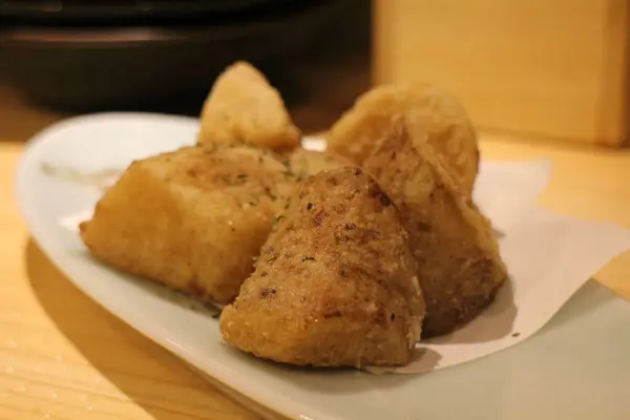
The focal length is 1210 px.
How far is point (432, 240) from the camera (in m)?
0.292
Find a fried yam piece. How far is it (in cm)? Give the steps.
Pixel: (439, 232)
Endpoints: (395, 125), (475, 316)
Apparent span = sqrt((475 - 395)**2 + (316 - 125)**2) = 207 px
Actual span ~ 5.0 cm
Distance = focal length * actual span / apparent span = 1210 * 5.0 / 207 = 29.2 cm
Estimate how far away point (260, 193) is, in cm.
30.2
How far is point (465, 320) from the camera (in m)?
0.293
